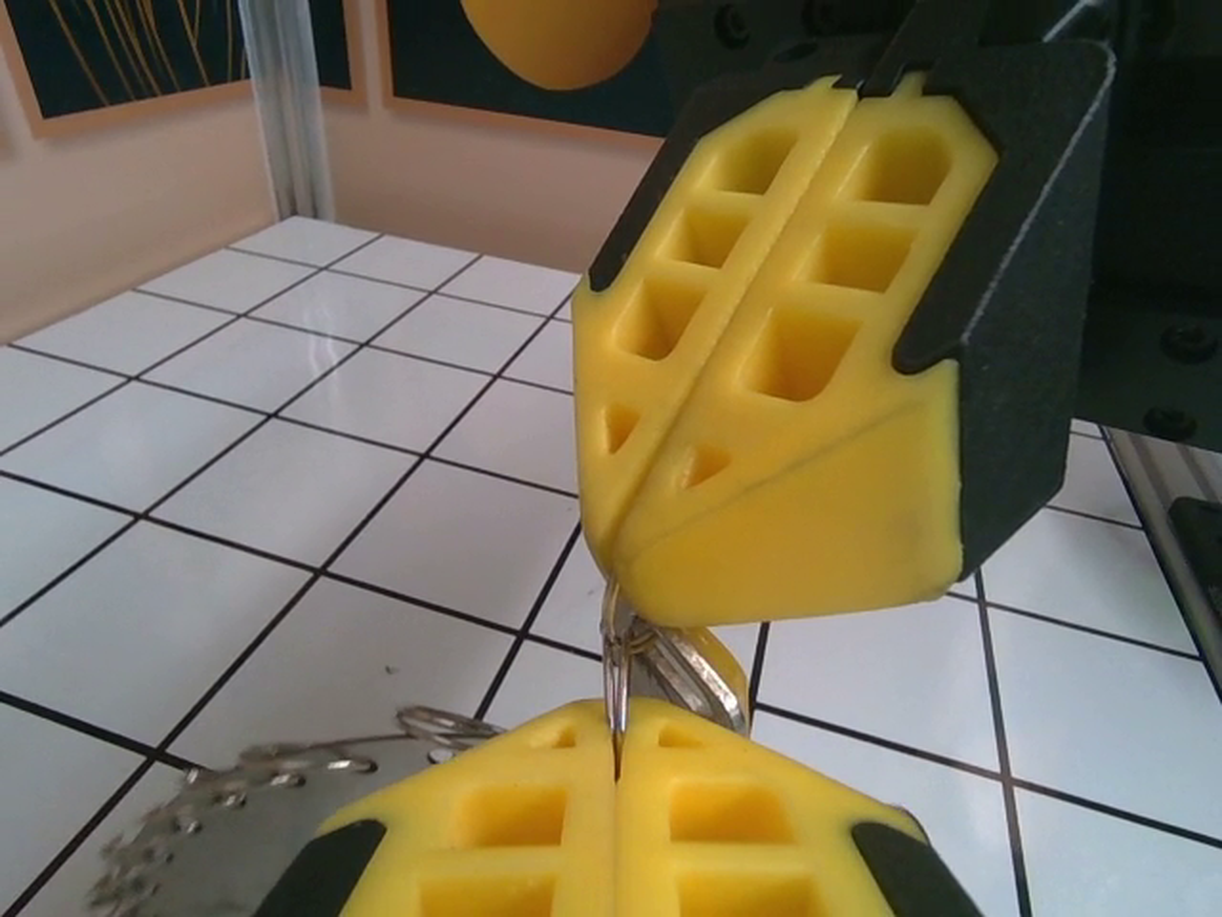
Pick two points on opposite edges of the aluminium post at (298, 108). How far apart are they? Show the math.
Physical size ≈ 5.5 cm
Edge pixels: (259, 114), (320, 105)
Apparent size = √((320 - 259)² + (114 - 105)²) = 62 px
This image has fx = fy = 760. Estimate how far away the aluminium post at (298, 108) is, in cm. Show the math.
Depth = focal length · physical size / apparent size = 760 · 5.5 / 62 = 67.4 cm
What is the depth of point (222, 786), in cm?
25.8
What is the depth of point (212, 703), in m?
0.29
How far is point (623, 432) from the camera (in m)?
0.09
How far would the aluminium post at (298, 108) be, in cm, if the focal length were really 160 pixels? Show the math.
Depth = focal length · physical size / apparent size = 160 · 5.5 / 62 = 14.2 cm
